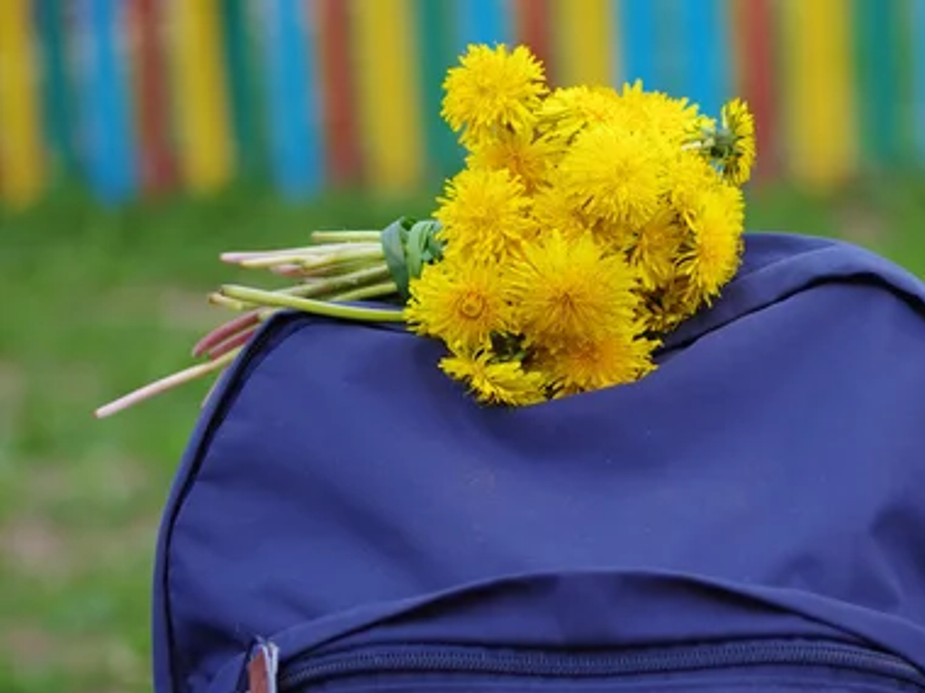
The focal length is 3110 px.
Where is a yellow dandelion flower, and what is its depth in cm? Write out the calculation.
Location: (570, 290)
Edges: (507, 283), (636, 295)
Size in the image = √((636 − 507)² + (295 − 283)²) = 130 px
Physical size ≈ 3.9 cm
Depth = focal length × physical size ÷ size in the image = 3110 × 3.9 ÷ 130 = 93.3 cm
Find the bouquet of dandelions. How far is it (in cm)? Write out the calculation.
Location: (531, 237)
Edges: (98, 412), (750, 164)
Size in the image = √((750 − 98)² + (412 − 164)²) = 698 px
Physical size ≈ 21.6 cm
Depth = focal length × physical size ÷ size in the image = 3110 × 21.6 ÷ 698 = 96.2 cm
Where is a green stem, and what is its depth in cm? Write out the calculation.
Location: (312, 305)
Edges: (220, 290), (405, 317)
Size in the image = √((405 − 220)² + (317 − 290)²) = 187 px
Physical size ≈ 5.9 cm
Depth = focal length × physical size ÷ size in the image = 3110 × 5.9 ÷ 187 = 98.1 cm
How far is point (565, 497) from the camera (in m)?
0.923
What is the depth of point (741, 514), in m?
0.915
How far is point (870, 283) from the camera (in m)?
0.958
